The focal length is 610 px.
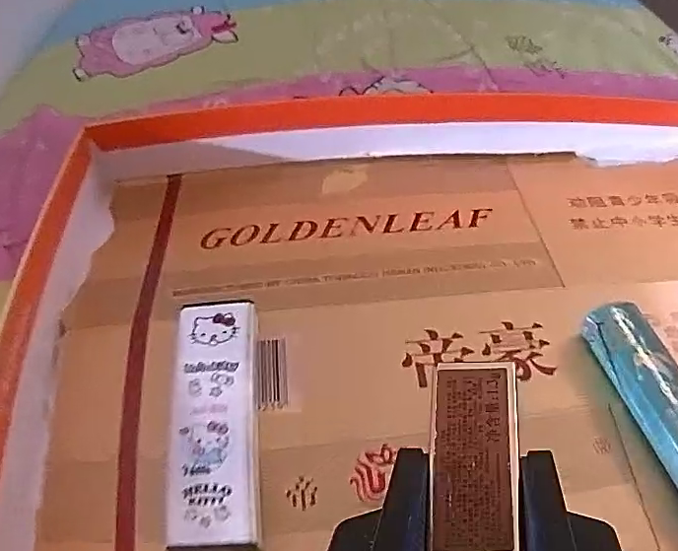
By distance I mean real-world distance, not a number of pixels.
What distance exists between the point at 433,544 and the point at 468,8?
1.288 feet

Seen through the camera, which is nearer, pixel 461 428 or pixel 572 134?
pixel 461 428

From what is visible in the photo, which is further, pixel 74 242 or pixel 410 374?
pixel 74 242

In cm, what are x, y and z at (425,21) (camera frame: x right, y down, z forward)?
(5.1, -17.2, 38.4)

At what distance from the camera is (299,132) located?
0.253 metres

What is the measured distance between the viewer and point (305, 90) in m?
0.315

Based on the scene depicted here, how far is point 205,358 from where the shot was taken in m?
0.177

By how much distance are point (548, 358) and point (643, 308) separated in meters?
0.045

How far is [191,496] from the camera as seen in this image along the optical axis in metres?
0.149

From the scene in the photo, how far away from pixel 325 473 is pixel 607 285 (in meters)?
0.121

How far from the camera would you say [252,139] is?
0.253m

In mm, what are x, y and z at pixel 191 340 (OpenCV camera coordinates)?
(-45, 19, 181)

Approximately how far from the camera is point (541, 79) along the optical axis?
326mm

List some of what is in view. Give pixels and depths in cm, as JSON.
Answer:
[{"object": "white Hello Kitty case", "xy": [213, 428], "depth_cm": 16.1}, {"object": "teal tube", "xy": [663, 412], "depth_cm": 15.6}, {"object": "orange-rimmed box", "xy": [391, 115], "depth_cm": 25.0}]

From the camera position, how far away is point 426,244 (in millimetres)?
225

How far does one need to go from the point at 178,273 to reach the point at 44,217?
2.18 inches

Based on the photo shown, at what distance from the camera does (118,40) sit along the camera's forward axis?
1.272ft

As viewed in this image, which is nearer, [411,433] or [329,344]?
[411,433]
